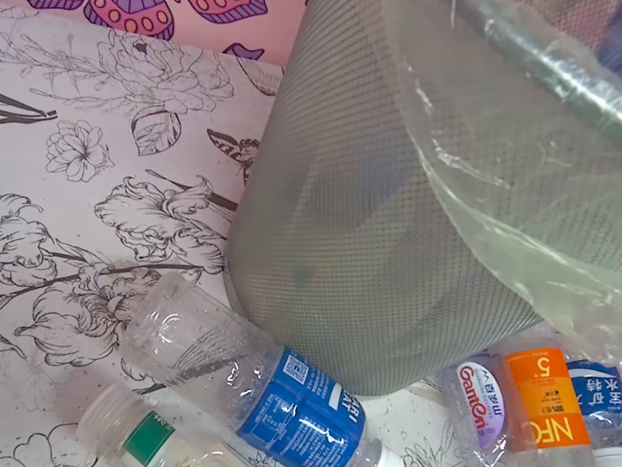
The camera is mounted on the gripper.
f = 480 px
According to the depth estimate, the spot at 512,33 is 16.0 cm from the camera.
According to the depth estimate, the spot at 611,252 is 19.9 cm from the camera.
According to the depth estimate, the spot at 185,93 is 51.0 cm from the camera.
